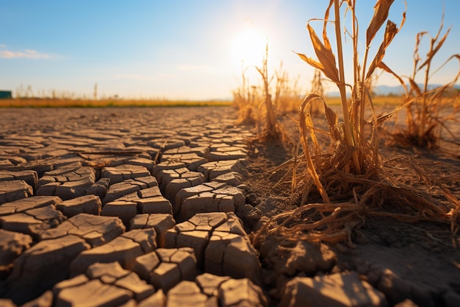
Please report the distance between the lens and pixel x=121, y=249. Roughly is fine. 607 mm
Report the depth difference of the dried leaf at x=324, y=57 with respect to pixel x=34, y=253. Roughly is fine. 140 mm
Straight-line distance, the dried leaf at x=324, y=57 to pixel x=121, y=249? Roughly is fine. 492 mm
Say which is nearer to the lens: pixel x=84, y=255 or pixel x=381, y=204. pixel x=84, y=255
How much distance lies between pixel x=34, y=253 and pixel x=84, y=255, point to point? Roughly is fine. 74 mm
